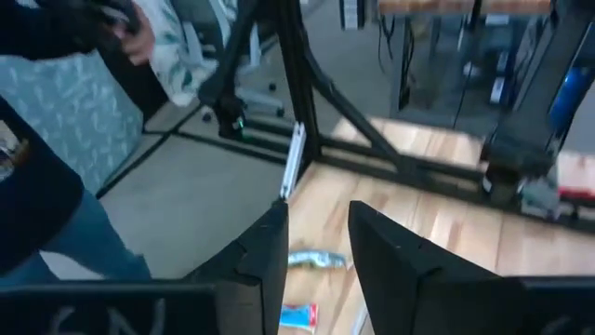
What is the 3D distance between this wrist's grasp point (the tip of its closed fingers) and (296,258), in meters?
0.412

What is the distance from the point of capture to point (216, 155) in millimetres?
2084

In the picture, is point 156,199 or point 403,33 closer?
point 403,33

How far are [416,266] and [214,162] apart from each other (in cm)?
205.8

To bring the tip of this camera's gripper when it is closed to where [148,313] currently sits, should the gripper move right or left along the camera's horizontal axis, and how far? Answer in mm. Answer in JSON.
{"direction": "left", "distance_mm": 27}

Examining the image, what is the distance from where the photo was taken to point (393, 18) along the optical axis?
1.417 meters

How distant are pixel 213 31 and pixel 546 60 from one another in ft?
5.630

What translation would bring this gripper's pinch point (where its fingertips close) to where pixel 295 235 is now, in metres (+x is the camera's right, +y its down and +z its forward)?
(-0.012, 0.113, 0.450)

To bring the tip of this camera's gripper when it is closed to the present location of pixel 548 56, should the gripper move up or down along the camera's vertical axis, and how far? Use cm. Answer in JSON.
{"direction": "up", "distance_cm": 17.2}

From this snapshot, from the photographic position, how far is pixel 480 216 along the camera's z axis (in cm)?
51.9

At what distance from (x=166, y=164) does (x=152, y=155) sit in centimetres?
18.3

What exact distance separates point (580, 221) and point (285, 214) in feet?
1.935

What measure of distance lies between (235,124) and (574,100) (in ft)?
5.492

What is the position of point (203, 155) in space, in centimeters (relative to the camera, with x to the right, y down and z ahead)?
(-64.5, -6.1, 210.9)

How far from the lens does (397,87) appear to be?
160.6 cm

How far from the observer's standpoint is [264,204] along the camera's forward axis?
5.574ft

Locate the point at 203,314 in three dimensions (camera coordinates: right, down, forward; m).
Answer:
(-0.010, 0.017, 0.034)

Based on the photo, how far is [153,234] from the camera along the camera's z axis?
1.677 metres

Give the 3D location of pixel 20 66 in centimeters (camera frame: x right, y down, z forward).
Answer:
(-142.2, -50.6, 155.4)

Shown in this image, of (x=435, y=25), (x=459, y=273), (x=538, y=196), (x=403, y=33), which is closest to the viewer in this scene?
(x=459, y=273)

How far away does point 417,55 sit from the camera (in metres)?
2.331

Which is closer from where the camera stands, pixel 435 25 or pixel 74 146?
pixel 74 146

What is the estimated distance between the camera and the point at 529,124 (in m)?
0.430

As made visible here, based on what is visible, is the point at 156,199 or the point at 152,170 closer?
the point at 156,199

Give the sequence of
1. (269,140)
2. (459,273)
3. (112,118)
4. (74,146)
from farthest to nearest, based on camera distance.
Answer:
(112,118) > (74,146) > (269,140) > (459,273)

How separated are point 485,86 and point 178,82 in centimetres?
233.3

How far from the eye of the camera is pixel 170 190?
1915mm
